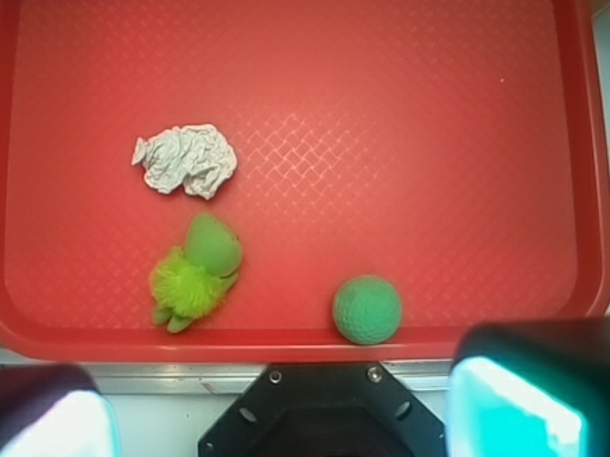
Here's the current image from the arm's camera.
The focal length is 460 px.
Quick one: depth of the green ball (cm)? Digits only. -> 26.8
Quick one: depth of the white paper (cm)? Digits only. -> 29.1
Quick one: depth of the fuzzy green plush toy (cm)? Digits only. -> 27.0
Quick one: depth of the red tray (cm)? Digits only. -> 30.8
How wide must the gripper open to fit around the white paper (cm)? Digits only. -> 4.2
I'd like the real length of the white paper, please. [cm] Digits only. -> 6.9
width of the green ball (cm)? Digits only. -> 4.1
